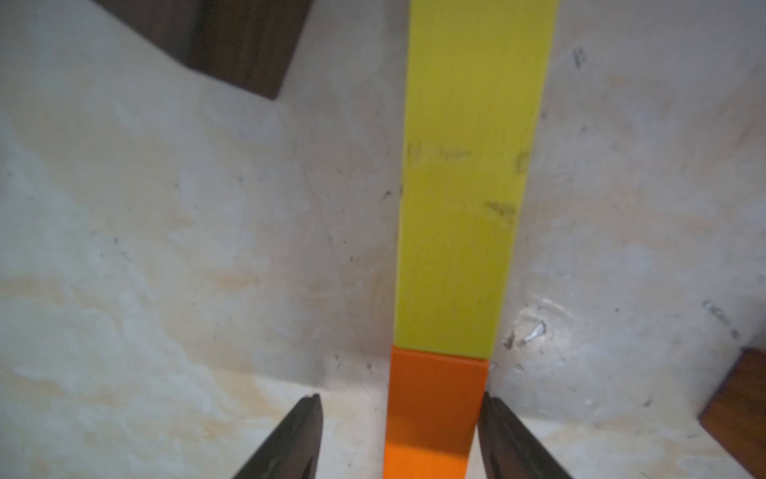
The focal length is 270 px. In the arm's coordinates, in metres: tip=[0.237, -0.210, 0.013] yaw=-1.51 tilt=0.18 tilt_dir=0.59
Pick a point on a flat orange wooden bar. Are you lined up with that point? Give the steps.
Flat orange wooden bar: at (435, 398)
Going straight down, the gripper lands at: (392, 405)
Error right in the image ~ 0.014 m
Error up in the image ~ 0.014 m
Image right, in the arm's axes = (cos(yaw), sin(yaw)) = (cos(-1.51), sin(-1.51)) = (0.061, -0.998)
Image up, in the arm's axes = (-sin(yaw), cos(yaw)) = (0.998, 0.061)
Move = error right * image right + error up * image up = 0.014 * (0.061, -0.998) + 0.014 * (0.998, 0.061) = (0.015, -0.013) m
Goal = tip + move = (0.237, -0.210) + (0.015, -0.013) = (0.252, -0.223) m
Distance to move = sqrt(0.015**2 + (-0.013)**2) = 0.01985 m
Lined up (within 0.02 m)? 0.01985 < 0.02, so yes
